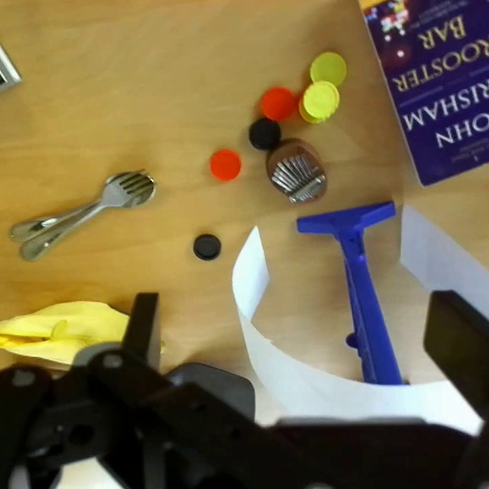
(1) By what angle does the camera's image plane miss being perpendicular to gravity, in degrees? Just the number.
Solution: 30
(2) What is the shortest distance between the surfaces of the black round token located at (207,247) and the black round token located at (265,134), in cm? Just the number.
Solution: 11
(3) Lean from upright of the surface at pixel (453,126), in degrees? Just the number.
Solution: 89
